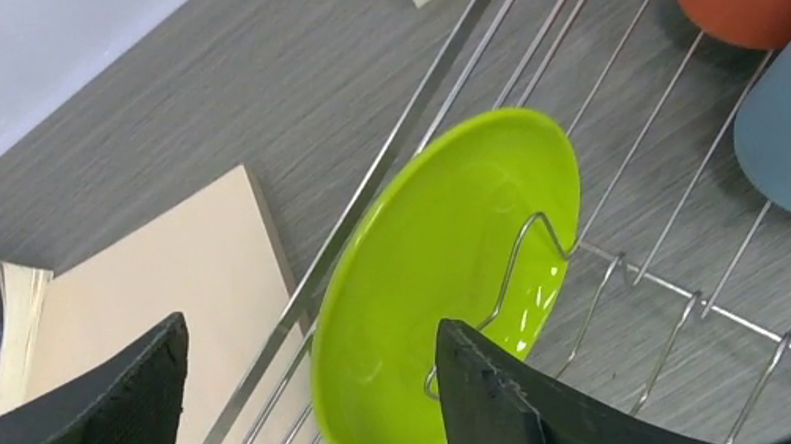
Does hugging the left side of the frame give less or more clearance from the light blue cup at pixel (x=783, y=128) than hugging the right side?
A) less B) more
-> B
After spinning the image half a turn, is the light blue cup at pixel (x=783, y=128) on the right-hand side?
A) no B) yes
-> A
